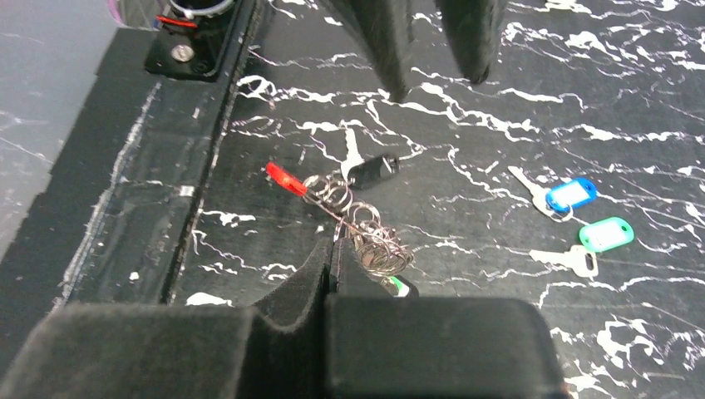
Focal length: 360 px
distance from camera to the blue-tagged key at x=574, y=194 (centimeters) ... 30
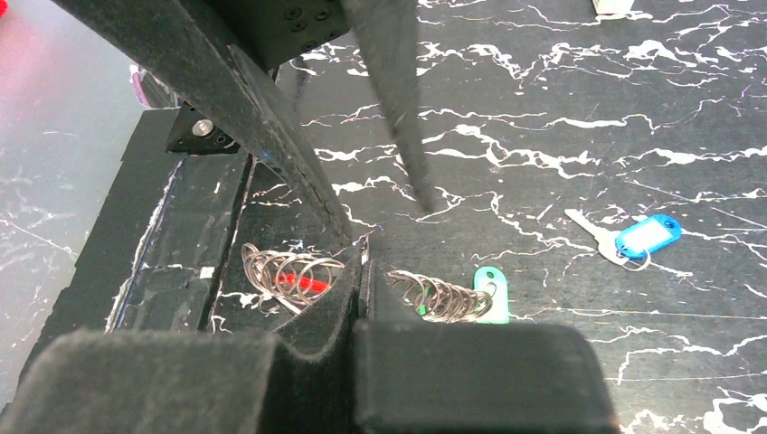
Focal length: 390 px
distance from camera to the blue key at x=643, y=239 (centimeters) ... 27
